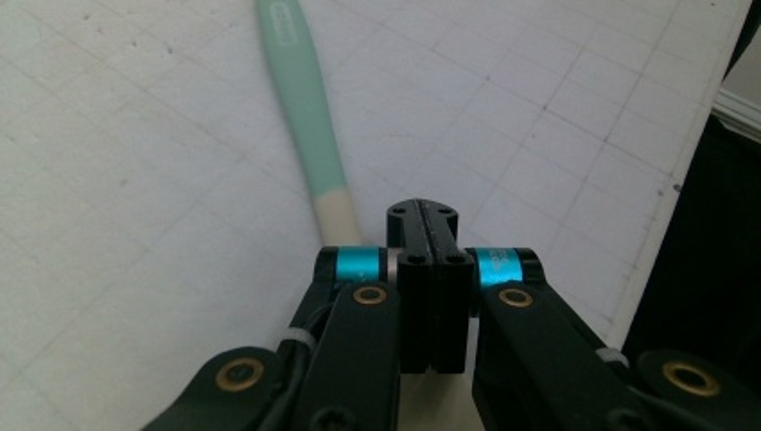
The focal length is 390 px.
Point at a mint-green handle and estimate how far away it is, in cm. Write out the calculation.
Position in the image: (289, 45)
Endpoints: (280, 100), (323, 89)
Span in the image = √((323 - 280)² + (100 - 89)²) = 44 px
Actual span ≈ 1.6 cm
Depth = focal length × actual span / span in the image = 390 × 1.6 / 44 = 14.2 cm
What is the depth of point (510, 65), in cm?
15.1
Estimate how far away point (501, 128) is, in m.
0.14
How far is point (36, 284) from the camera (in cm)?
10.6
